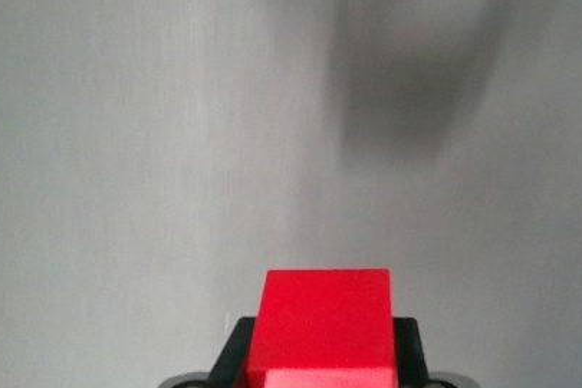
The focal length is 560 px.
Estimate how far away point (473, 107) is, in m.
0.195
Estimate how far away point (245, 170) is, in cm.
20.5
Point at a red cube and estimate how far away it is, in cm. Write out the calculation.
Position in the image: (321, 367)
Edges: (247, 363), (394, 361)
Apparent size = √((394 - 247)² + (363 - 361)²) = 147 px
Real size ≈ 3.3 cm
Distance from the camera = focal length × real size / apparent size = 560 × 3.3 / 147 = 12.6 cm
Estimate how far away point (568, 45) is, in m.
0.185
